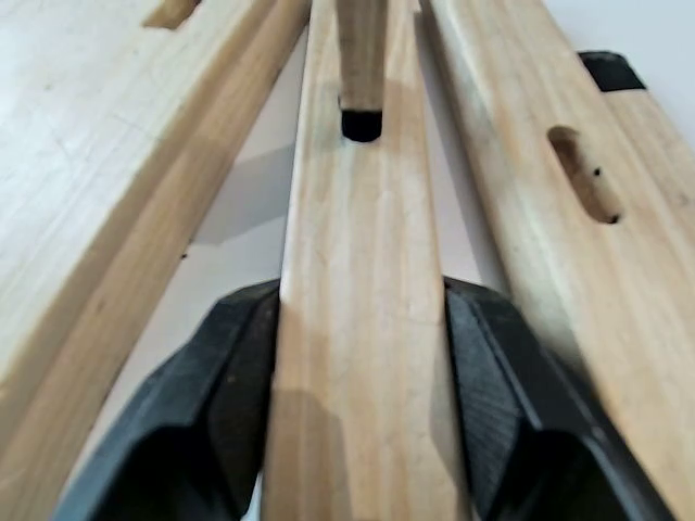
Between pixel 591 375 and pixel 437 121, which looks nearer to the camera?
pixel 591 375

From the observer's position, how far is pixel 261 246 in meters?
0.105

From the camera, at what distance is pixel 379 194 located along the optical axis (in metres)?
0.096

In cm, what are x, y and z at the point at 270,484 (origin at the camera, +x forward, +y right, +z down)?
(6.6, -1.7, 4.2)

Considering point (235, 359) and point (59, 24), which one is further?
point (59, 24)

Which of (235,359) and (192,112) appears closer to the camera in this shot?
(235,359)

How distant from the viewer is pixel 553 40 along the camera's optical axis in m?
0.112

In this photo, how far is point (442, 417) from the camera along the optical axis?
72 mm

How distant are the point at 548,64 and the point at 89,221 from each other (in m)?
0.141

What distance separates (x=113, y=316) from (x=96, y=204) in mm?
29

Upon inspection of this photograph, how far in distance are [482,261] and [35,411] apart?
0.392ft

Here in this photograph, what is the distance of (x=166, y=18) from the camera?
11.8 cm

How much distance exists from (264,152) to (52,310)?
0.262 feet

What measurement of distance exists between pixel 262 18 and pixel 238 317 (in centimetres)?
11.8

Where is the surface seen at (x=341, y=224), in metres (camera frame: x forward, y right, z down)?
(0.092, -0.003, -0.015)

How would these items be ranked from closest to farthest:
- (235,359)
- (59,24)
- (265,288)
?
(235,359) → (265,288) → (59,24)

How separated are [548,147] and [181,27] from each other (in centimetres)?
12.6

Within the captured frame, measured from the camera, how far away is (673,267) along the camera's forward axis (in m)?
0.077

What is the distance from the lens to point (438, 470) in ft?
0.222

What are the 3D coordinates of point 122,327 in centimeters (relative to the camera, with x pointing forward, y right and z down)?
(9.1, -6.3, 1.4)

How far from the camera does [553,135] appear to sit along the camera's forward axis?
9.6 centimetres

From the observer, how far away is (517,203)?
0.284 feet

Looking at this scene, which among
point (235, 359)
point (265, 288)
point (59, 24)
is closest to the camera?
point (235, 359)
